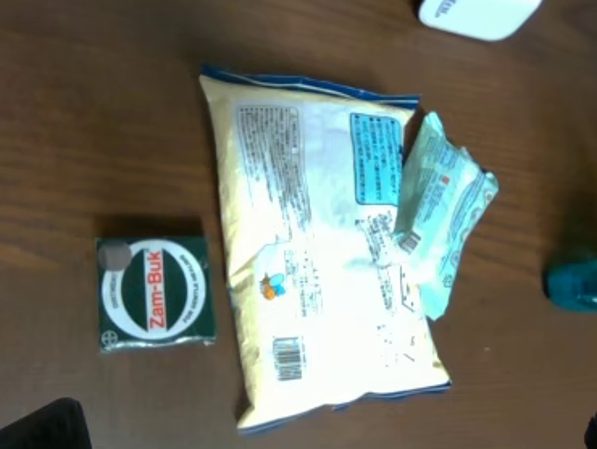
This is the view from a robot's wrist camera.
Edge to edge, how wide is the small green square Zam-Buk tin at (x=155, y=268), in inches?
about 2.3 in
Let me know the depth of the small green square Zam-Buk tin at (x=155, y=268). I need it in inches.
about 11.6 in
